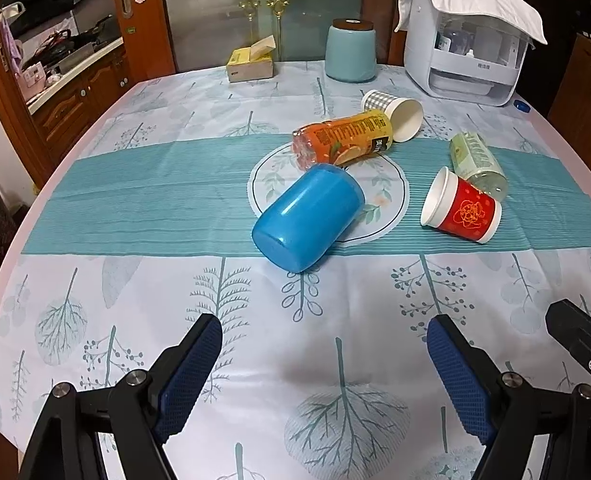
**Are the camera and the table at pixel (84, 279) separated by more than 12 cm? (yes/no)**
yes

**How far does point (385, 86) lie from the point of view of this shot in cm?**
54.5 cm

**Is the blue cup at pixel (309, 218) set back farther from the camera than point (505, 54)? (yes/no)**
no

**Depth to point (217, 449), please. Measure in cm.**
18.4 cm

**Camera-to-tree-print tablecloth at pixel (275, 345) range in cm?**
23.9 cm

